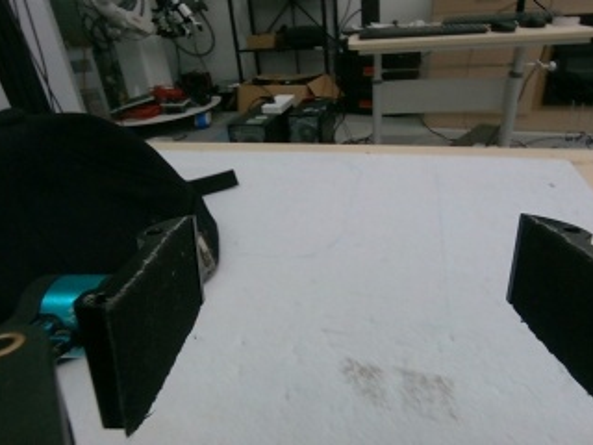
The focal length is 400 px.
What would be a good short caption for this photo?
Robot gripper over a white tabletop
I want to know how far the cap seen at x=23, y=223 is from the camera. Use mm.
roughly 216 mm
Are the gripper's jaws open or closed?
The jaws are wide open, with nothing held between them.
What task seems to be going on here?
Possibly picking up a black cap
